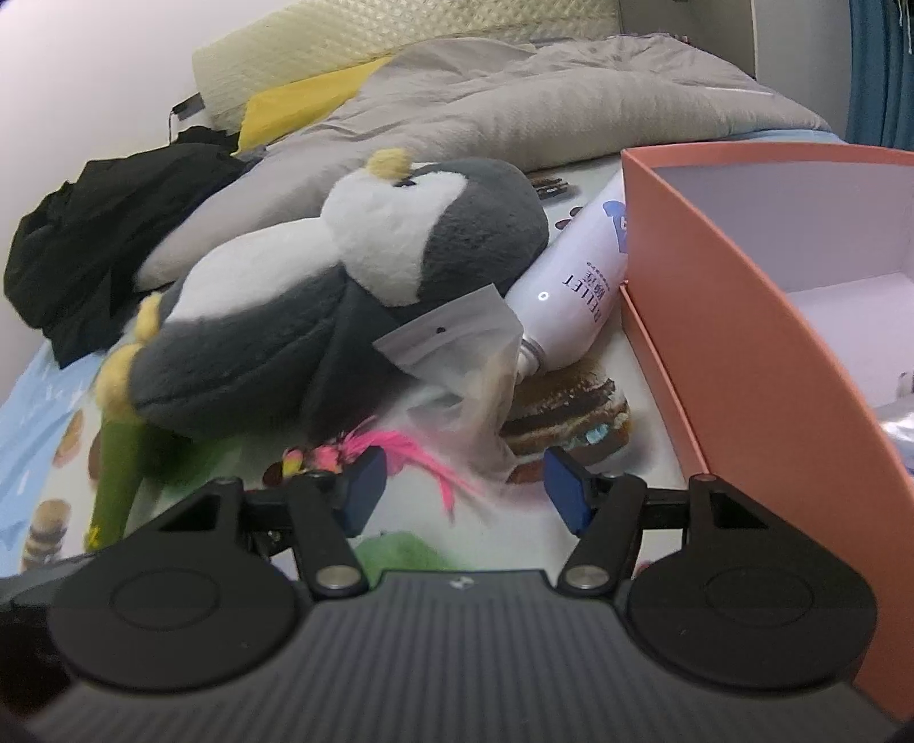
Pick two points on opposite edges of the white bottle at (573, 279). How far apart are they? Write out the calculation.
Physical size ≈ 5.4 cm
Edge pixels: (543, 253), (610, 313)
Size in the image = sqrt((610 - 543)^2 + (313 - 253)^2) = 90 px
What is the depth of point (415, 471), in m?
0.22
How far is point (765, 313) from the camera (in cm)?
9.7
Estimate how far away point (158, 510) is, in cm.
23.1
